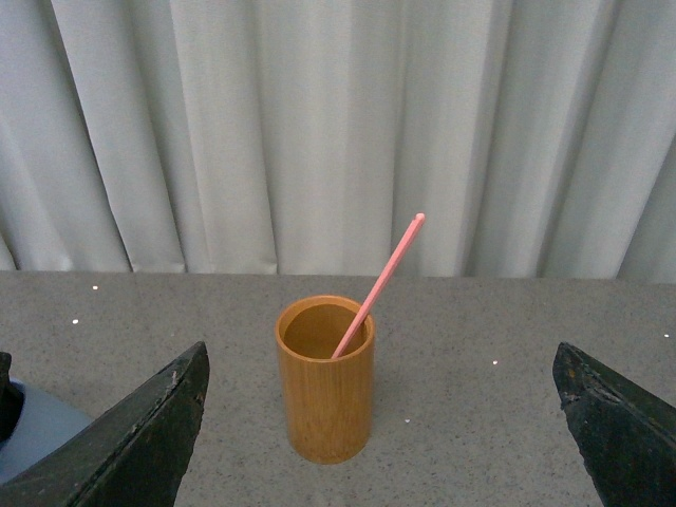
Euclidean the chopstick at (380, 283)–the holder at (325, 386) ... 9cm.
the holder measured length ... 15cm.
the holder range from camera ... 33cm.
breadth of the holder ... 8cm.
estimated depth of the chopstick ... 34cm.
